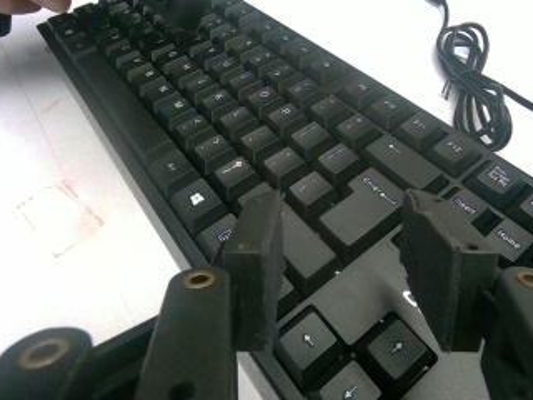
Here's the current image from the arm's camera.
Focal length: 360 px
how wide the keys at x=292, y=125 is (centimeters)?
1.6 cm.

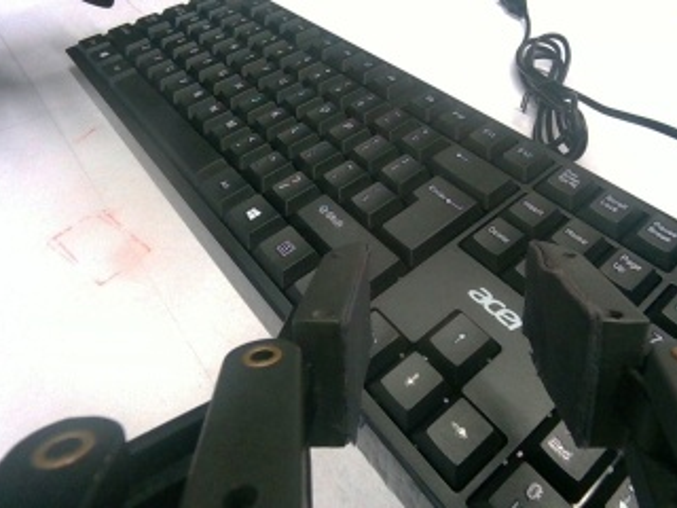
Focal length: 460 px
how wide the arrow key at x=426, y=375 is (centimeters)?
1.7 cm.

